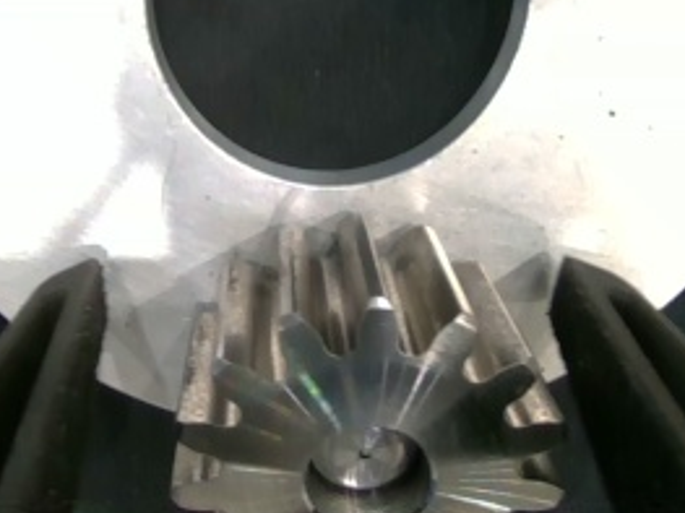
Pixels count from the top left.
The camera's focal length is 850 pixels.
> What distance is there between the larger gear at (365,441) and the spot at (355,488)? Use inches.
0.3
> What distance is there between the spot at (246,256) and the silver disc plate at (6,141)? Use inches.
1.5
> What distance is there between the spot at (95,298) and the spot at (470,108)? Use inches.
2.4
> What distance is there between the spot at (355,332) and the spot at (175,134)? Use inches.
1.7
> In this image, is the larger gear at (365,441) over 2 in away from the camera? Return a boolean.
true
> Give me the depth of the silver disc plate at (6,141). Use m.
0.120
